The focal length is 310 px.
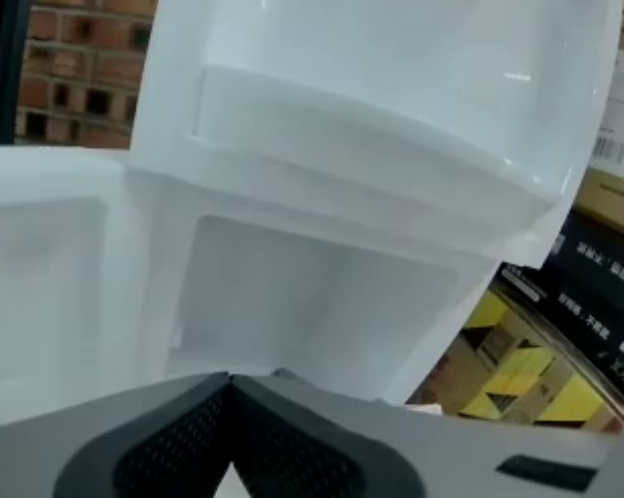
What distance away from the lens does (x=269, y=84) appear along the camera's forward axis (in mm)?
122

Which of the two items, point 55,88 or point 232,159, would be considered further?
point 55,88

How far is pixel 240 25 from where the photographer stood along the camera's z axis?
120 millimetres

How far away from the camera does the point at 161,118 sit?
0.122m

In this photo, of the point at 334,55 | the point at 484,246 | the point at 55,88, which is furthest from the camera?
the point at 55,88

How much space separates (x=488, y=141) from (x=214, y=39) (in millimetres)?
173

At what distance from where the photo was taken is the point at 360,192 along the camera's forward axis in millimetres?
161

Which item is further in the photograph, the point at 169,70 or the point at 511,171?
the point at 511,171

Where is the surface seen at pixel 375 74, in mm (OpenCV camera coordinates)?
(38, -93, 154)

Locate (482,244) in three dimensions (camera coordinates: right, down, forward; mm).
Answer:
(115, -1, 204)

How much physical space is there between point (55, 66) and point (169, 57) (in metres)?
0.406

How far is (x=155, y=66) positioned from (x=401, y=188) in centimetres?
13.6

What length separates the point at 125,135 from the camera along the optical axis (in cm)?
38.1

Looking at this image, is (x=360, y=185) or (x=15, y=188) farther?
(x=360, y=185)

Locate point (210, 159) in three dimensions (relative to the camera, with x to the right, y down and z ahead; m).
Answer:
(-0.048, -0.043, 0.138)

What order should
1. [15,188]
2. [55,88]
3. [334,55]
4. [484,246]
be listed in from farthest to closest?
[55,88] > [484,246] > [334,55] > [15,188]

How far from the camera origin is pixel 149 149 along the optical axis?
128mm

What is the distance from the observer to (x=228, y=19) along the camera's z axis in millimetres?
115

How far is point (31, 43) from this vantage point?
0.885 ft

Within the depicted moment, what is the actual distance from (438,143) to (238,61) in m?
0.105

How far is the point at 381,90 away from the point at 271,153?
0.073 meters

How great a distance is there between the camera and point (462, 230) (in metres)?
0.190
